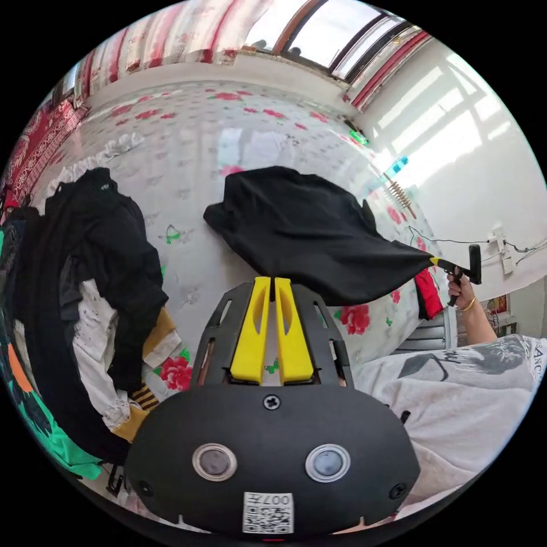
Operator: How far into the scene is the spot at pixel [220, 201], counting from the camera? Report lengths in m. Leave out the unit.
Robot: 0.362
Operator: Which is the more faraway one, the spot at pixel [164, 331] or the spot at pixel [211, 209]?
Robot: spot at pixel [211, 209]
Operator: How far into the scene is the spot at pixel [137, 234], counting from the camera? Report lengths in m. Leave out the unit.
Robot: 0.220
Operator: Which lies at a shorter distance from the camera: the spot at pixel [173, 342] or the spot at pixel [383, 229]?
Robot: spot at pixel [173, 342]
Operator: Now find how far the spot at pixel [211, 209] is from the spot at pixel [164, 331]. Report lengths in m. Leave out the unit.
Robot: 0.277
Operator: The spot at pixel [143, 276] to the spot at pixel [383, 229], how far? Report lengths in m. Leave out the unit.
Robot: 0.817
